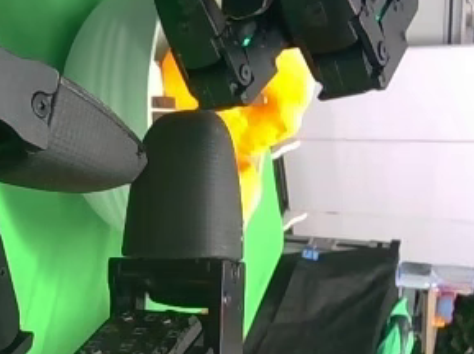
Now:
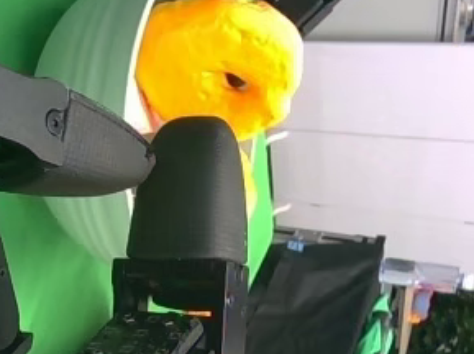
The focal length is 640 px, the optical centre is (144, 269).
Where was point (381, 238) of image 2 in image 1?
[395, 242]
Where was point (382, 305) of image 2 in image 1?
[400, 309]
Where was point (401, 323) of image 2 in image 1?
[425, 327]
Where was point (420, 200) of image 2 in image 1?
[437, 203]
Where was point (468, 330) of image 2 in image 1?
out of view
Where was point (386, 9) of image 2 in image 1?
hidden
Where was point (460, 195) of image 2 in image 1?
out of view
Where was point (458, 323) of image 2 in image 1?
out of view
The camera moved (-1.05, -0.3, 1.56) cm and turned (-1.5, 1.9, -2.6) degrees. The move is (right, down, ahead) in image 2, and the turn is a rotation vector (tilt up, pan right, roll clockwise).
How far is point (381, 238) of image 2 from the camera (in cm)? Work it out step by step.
Same point in image 1: (395, 242)
Lens distortion: small
Without the rotation = (395, 242) rotated by (1.5, -1.9, 2.6) degrees = (372, 236)
Parallax in x = 372 - 381 = -9 px, too small to triangulate
Estimated depth ≈ 129.1 cm
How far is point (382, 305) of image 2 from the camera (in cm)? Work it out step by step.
Same point in image 1: (400, 309)
Lens distortion: small
Without the rotation = (400, 309) rotated by (1.5, -1.9, 2.6) degrees = (374, 303)
Parallax in x = 374 - 382 = -8 px, too small to triangulate
Estimated depth ≈ 124.6 cm
